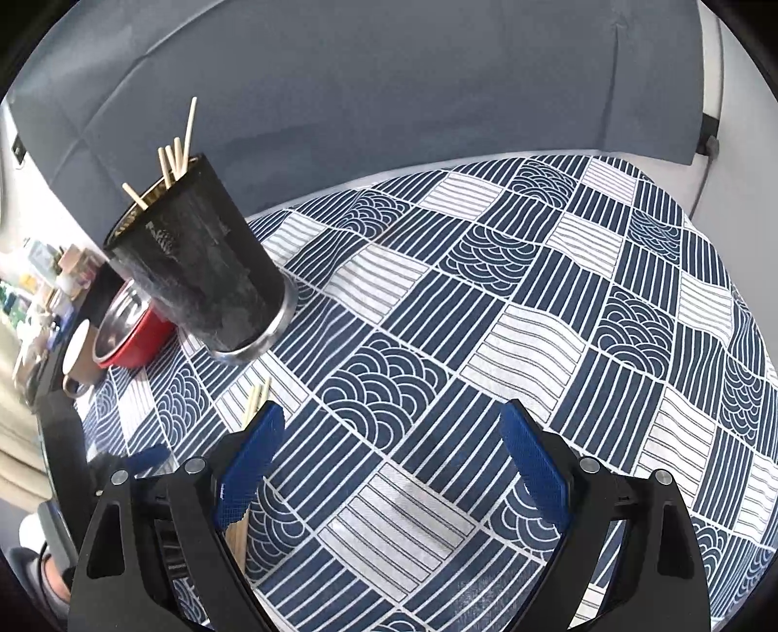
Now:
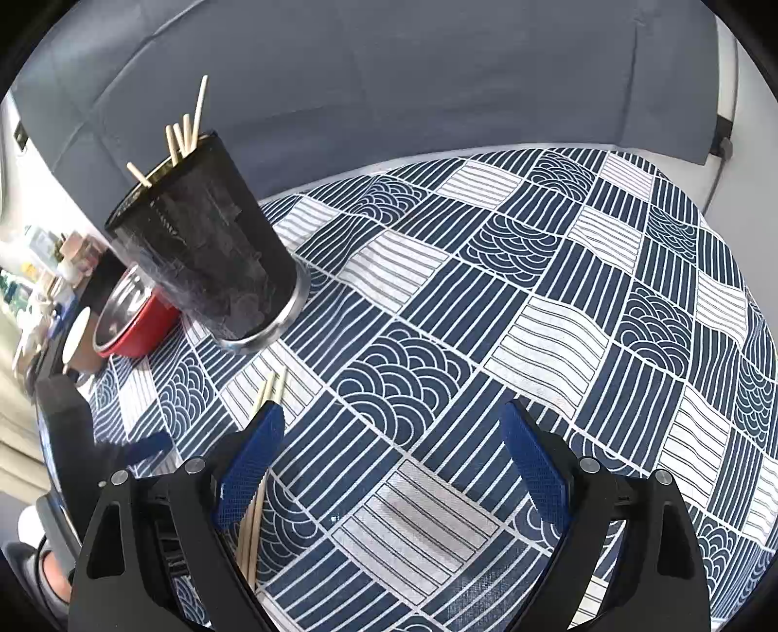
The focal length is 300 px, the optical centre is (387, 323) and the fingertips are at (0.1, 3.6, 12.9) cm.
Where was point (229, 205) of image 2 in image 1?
[218, 225]
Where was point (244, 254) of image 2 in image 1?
[233, 270]
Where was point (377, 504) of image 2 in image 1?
[360, 504]
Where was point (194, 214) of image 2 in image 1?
[186, 234]
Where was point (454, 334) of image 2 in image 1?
[432, 343]
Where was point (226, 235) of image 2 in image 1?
[216, 253]
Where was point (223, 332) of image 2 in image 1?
[216, 344]
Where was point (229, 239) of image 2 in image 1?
[219, 257]
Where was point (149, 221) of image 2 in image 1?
[144, 242]
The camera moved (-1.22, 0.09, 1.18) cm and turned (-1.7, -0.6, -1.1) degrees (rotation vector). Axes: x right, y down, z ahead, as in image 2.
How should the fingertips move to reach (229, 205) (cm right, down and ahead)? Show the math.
Same point in image 1: (218, 225)
Lens distortion: too large to triangulate
Estimated depth ~ 16.8 cm
Right of the camera ~ -10.5 cm
Down from the camera ~ -7.9 cm
From the fingertips = (right, down, depth) - fingertips = (-10.5, -7.9, 16.8) - (0.1, 3.6, 12.9) = (-10.6, -11.5, 3.9) cm
Would closing now pinch that exact spot? no
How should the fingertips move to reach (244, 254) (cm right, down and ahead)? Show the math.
Same point in image 1: (233, 270)
Lens distortion: too large to triangulate
Estimated depth ~ 19.2 cm
Right of the camera ~ -10.3 cm
Down from the camera ~ -4.9 cm
From the fingertips = (right, down, depth) - fingertips = (-10.3, -4.9, 19.2) - (0.1, 3.6, 12.9) = (-10.4, -8.5, 6.3) cm
Would closing now pinch that exact spot? no
